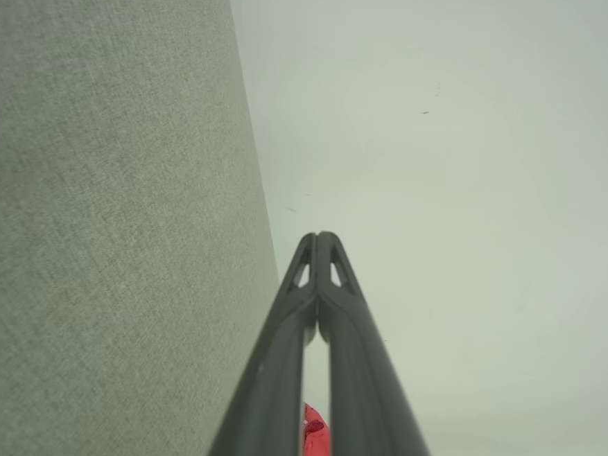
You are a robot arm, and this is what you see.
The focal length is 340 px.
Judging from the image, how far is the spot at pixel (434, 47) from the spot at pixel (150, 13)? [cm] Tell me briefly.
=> About 40.2 cm, straight-line.
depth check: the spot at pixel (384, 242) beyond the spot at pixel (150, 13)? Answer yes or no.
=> Yes
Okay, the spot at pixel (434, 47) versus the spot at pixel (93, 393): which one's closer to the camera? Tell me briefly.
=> Looks like the spot at pixel (93, 393).
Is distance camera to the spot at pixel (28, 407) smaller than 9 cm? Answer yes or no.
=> No
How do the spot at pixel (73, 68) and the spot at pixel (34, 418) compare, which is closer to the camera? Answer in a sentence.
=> The closer one is the spot at pixel (34, 418).
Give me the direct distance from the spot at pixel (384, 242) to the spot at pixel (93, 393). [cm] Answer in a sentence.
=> It comes to 49.2 cm.
